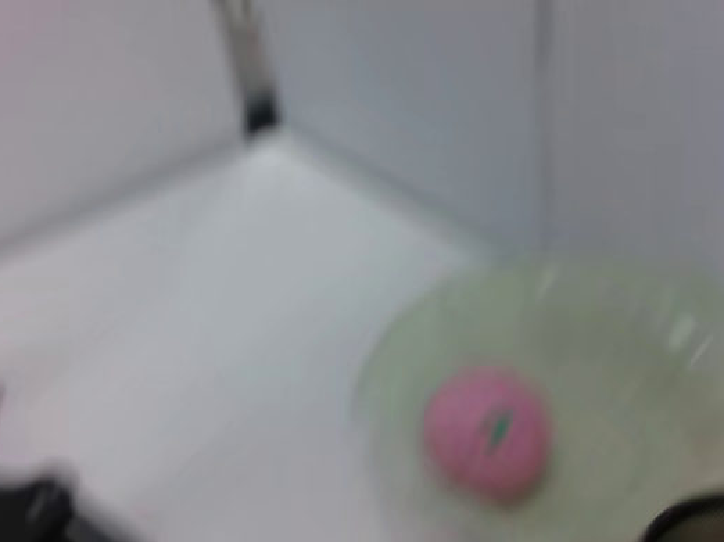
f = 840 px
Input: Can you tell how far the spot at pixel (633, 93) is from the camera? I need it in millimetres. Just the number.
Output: 491
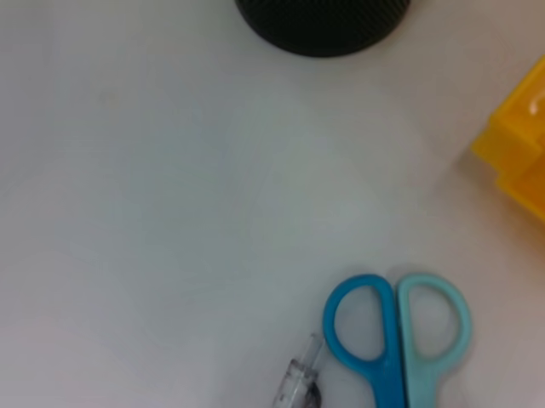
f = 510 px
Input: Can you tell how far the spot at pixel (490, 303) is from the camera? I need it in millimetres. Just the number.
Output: 194
